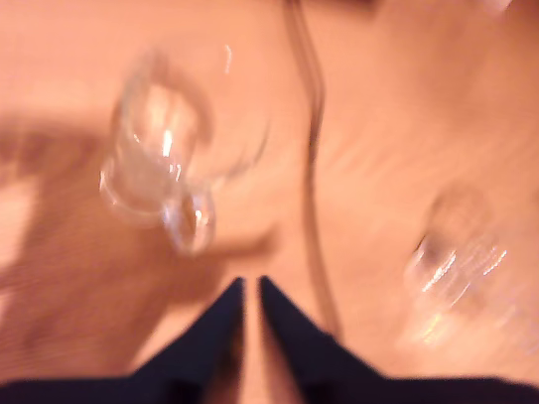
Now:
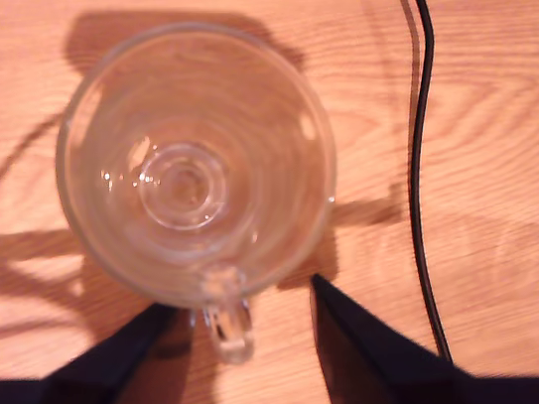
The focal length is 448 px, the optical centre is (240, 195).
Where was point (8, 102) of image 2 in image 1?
[24, 99]
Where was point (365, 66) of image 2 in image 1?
[280, 116]
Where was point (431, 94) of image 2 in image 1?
[322, 141]
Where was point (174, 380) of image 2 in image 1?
on the gripper
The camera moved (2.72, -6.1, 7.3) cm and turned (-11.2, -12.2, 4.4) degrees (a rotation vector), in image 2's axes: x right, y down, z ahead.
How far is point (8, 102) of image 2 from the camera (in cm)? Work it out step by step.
Match in image 1: (24, 99)
Lens distortion: small
With the camera's turn undone = (24, 99) rotated by (11.2, 12.2, -4.4) degrees = (114, 27)
Shift in x = 114 − 8 = 106 px
Pixels from centre = 114 − 240 = -126 px
Depth = (focal length × move right − pixels from centre × move ahead) / shift = (448 × 2.72 − (-126) × 7.3) / 106 = (1218.56 − (-919.8)) / 106 = 2138.36 / 106 = 20.2 cm
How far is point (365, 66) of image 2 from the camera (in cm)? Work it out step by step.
Match in image 1: (280, 116)
Lens distortion: small
With the camera's turn undone = (280, 116) rotated by (11.2, 12.2, -4.4) degrees = (375, 8)
Shift in y = 8 − 66 = -58 px
Pixels from centre = 8 − 195 = -187 px
Depth = (focal length × move down − pixels from centre × move ahead) / shift = (448 × (-6.1) − (-187) × 7.3) / (-58) = (-2732.8 − (-1365.1)) / (-58) = -1367.7 / (-58) = 23.6 cm
